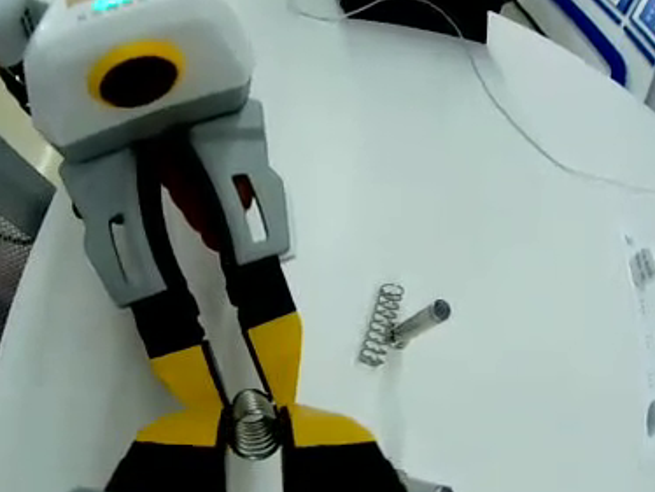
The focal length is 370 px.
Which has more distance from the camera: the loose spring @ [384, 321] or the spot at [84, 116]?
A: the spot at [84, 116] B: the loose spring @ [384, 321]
B: the loose spring @ [384, 321]
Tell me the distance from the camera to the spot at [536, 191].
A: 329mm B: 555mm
A: 329mm
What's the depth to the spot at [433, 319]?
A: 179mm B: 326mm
A: 179mm
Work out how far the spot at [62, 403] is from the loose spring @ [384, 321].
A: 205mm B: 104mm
A: 205mm
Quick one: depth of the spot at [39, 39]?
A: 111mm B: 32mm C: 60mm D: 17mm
C: 60mm
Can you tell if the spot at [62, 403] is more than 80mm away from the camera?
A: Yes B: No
A: Yes
